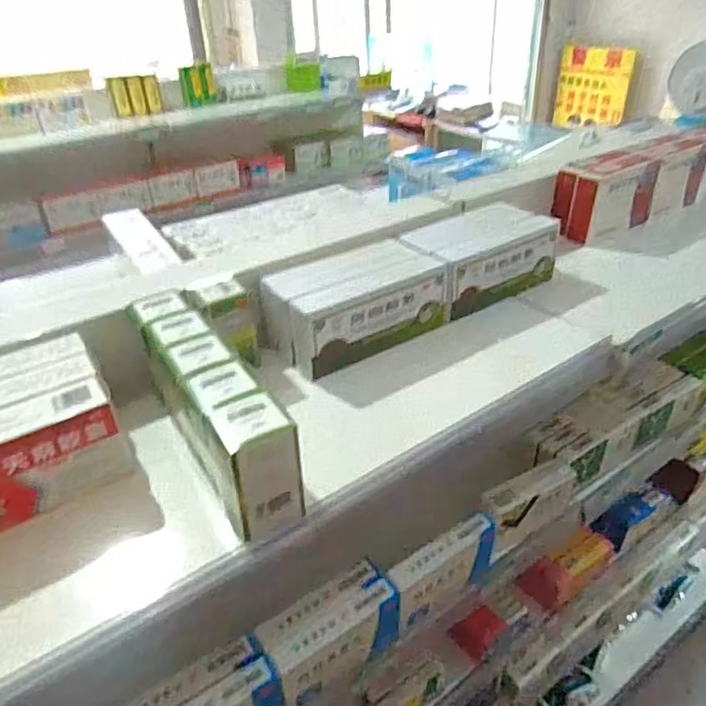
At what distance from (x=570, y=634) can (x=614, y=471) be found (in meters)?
0.499

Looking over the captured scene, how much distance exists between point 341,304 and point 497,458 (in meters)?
0.425

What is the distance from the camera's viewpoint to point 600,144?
3.610ft

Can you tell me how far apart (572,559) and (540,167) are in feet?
2.053

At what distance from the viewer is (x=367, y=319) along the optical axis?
22.75 inches

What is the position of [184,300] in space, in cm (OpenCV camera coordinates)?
(-16.1, -5.0, 53.1)

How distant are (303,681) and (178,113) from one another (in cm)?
178.5

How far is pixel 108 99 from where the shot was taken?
168.9 centimetres

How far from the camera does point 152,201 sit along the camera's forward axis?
1.687m

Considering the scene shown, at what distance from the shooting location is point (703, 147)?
2.916 ft

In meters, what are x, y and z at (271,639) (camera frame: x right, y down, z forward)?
(-0.075, 0.262, 0.510)

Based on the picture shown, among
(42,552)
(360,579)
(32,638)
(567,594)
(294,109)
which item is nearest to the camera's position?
(32,638)

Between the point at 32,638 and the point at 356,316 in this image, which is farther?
the point at 356,316

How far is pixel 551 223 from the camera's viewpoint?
2.203ft

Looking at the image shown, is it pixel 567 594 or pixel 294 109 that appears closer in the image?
pixel 567 594

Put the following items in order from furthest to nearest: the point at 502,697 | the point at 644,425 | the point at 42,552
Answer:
1. the point at 502,697
2. the point at 644,425
3. the point at 42,552

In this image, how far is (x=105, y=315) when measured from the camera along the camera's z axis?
0.540 metres

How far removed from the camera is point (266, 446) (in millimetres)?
376

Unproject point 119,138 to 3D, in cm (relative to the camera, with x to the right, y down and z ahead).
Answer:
(-74.0, -68.0, 176.7)

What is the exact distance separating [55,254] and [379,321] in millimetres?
1363

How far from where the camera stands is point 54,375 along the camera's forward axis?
0.460 metres

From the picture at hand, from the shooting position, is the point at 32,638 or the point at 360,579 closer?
the point at 32,638

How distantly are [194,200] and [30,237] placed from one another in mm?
471
